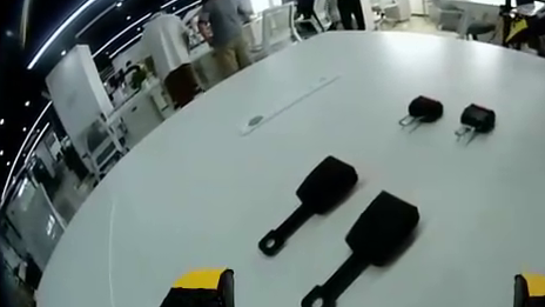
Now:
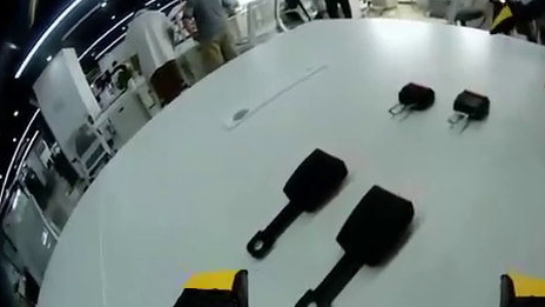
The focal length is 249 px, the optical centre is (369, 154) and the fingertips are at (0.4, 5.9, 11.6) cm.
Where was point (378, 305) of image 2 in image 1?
[382, 302]
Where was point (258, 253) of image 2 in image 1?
[270, 250]
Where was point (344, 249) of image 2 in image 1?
[352, 249]
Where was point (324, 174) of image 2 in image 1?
[335, 179]
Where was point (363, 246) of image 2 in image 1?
[370, 247]
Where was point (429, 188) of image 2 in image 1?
[434, 197]
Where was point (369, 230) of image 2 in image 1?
[376, 232]
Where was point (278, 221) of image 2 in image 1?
[290, 222]
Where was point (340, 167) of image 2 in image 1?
[350, 173]
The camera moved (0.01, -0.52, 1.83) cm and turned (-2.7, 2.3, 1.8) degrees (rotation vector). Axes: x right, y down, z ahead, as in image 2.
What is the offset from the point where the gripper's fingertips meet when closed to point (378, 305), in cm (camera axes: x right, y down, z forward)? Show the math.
In image 1: (382, 302)
Lens distortion: large, but it has little effect on this depth
Without the rotation = (382, 302) rotated by (2.7, -2.3, -1.8) degrees = (376, 286)
Shift in y = 286 − 305 = -19 px
Pixels from centre = 286 − 154 = 132 px
Depth = (focal length × move down − pixels from centre × move ahead) / shift = (249 × (-0.52) − 132 × 1.83) / (-19) = (-129.48 − 241.56) / (-19) = -371.04 / (-19) = 19.5 cm
Right of the camera ≈ 0.8 cm
Down from the camera ≈ 13.6 cm
From the fingertips = (right, down, depth) − fingertips = (0.8, 13.6, 19.5) − (0.4, 5.9, 11.6) = (0.4, 7.7, 7.9) cm
Between the fingers? no
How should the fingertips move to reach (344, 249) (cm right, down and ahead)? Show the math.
In image 1: (352, 249)
Lens distortion: small
Without the rotation = (352, 249) rotated by (2.7, -2.3, -1.8) degrees = (345, 237)
Shift in y = 237 − 249 = -12 px
Pixels from centre = 237 − 154 = 83 px
Depth = (focal length × move down − pixels from centre × move ahead) / shift = (249 × (-0.52) − 83 × 1.83) / (-12) = (-129.48 − 151.89) / (-12) = -281.37 / (-12) = 23.4 cm
Right of the camera ≈ -2.5 cm
Down from the camera ≈ 9.5 cm
From the fingertips = (right, down, depth) − fingertips = (-2.5, 9.5, 23.4) − (0.4, 5.9, 11.6) = (-2.9, 3.6, 11.8) cm
Between the fingers? no
